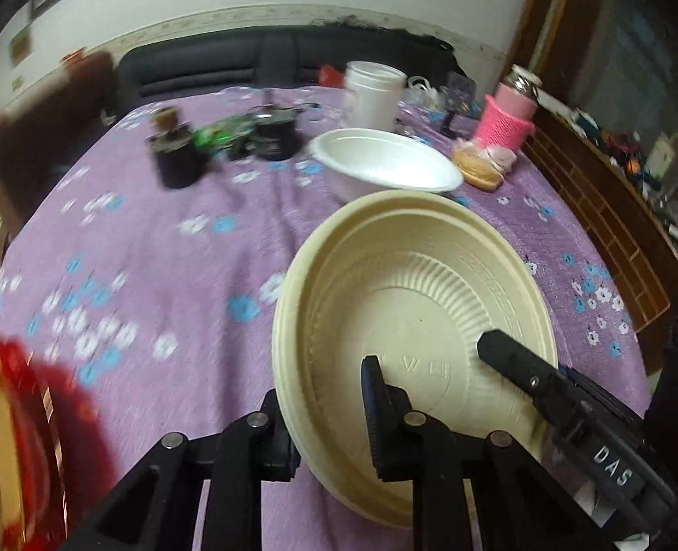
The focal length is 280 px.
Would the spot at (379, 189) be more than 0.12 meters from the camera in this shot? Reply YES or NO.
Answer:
YES
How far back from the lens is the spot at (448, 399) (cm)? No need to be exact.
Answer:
Maybe 14 centimeters.
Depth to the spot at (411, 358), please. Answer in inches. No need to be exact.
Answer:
Its depth is about 6 inches.
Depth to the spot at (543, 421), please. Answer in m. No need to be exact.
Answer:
0.11 meters, roughly.
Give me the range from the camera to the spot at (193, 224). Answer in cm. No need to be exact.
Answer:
Close to 26 centimeters.
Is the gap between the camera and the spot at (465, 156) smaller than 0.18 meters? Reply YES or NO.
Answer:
NO
